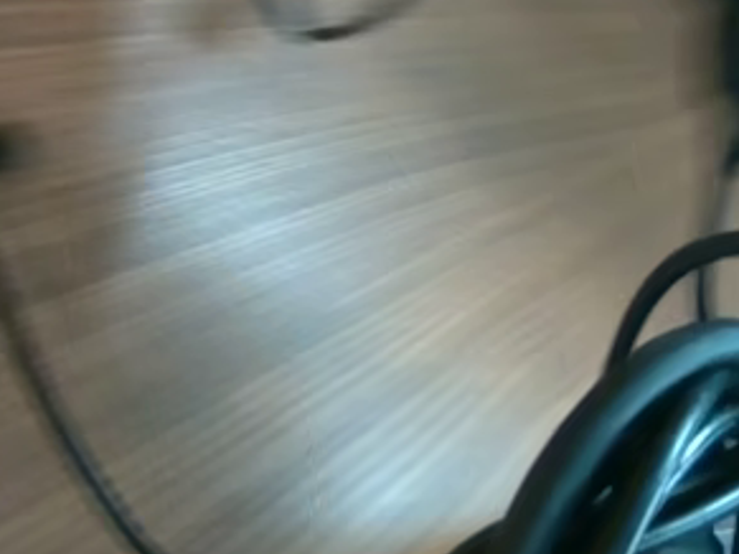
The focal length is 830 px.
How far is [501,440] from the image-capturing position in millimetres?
369

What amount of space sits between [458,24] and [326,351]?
175mm

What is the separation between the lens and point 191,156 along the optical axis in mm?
265

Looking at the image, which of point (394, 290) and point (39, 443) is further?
point (394, 290)

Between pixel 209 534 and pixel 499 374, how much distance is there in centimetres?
16.6

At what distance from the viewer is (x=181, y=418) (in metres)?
0.250

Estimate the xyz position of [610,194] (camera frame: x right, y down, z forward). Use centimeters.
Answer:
(14.4, -4.9, 48.0)

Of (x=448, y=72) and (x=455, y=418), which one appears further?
(x=448, y=72)

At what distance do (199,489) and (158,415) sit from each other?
26 mm

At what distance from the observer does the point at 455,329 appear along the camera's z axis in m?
0.353

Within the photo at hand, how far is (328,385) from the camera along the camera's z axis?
0.295 meters

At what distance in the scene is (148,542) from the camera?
236 millimetres

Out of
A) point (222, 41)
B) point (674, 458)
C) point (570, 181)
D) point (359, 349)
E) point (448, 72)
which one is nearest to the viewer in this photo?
point (674, 458)

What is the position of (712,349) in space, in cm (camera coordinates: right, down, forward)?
(3.7, 0.8, 8.6)

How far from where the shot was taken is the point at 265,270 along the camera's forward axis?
0.280m

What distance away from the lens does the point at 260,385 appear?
273mm

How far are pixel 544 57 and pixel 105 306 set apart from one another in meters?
0.288

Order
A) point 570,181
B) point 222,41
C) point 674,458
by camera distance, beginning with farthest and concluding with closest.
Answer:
1. point 570,181
2. point 222,41
3. point 674,458

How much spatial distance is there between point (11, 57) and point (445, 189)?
183mm

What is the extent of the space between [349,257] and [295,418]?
64 mm

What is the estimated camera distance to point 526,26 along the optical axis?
1.401 feet

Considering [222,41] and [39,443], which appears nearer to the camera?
[39,443]

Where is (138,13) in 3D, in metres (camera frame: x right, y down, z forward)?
(-0.067, -0.077, 0.258)
